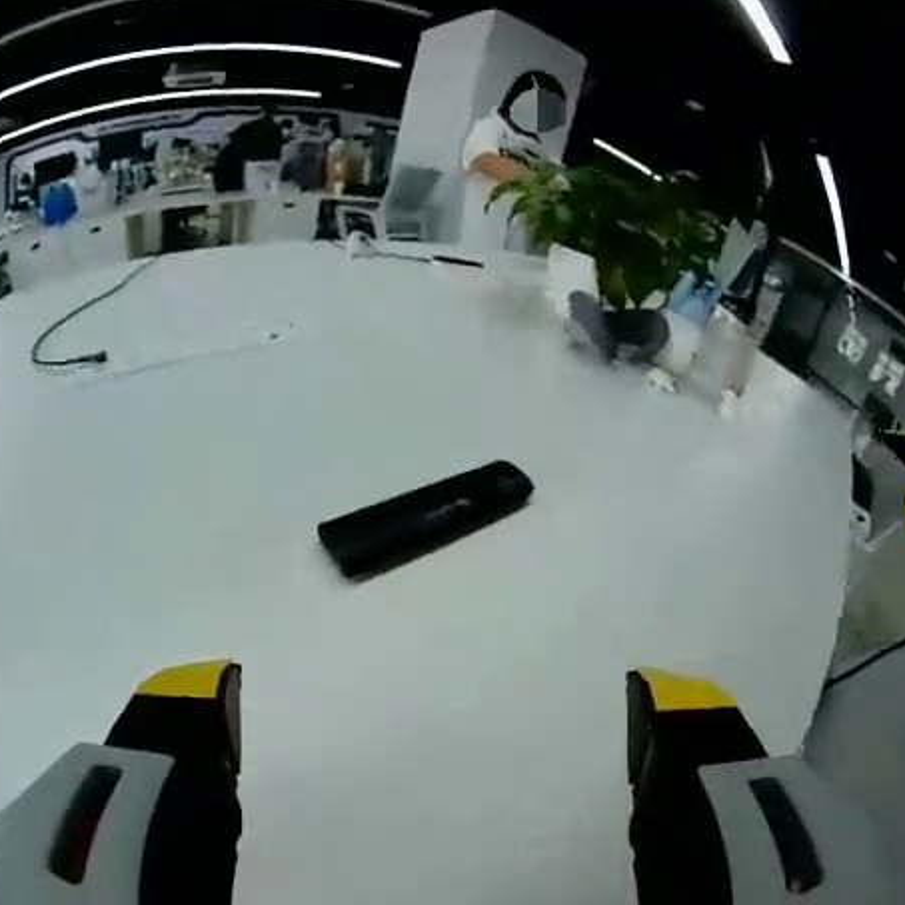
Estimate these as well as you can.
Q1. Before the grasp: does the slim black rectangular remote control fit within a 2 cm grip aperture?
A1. no

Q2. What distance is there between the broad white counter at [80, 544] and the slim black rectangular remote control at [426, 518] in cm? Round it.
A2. 22 cm

